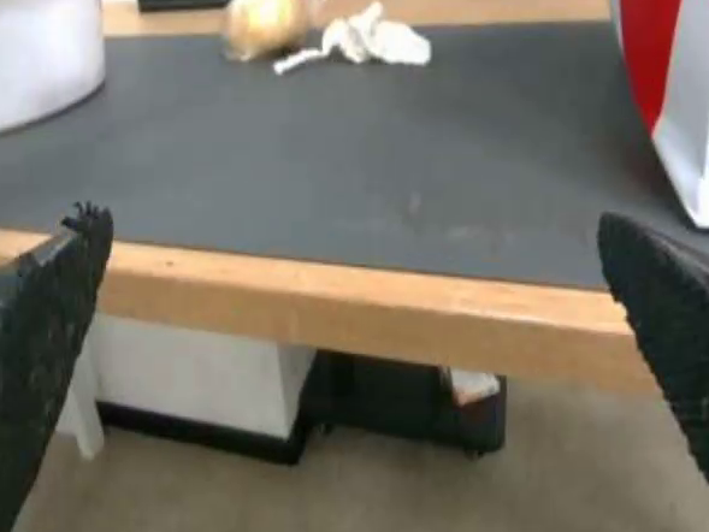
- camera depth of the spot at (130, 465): 5 feet
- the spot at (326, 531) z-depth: 4 feet
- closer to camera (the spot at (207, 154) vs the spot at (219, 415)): the spot at (207, 154)
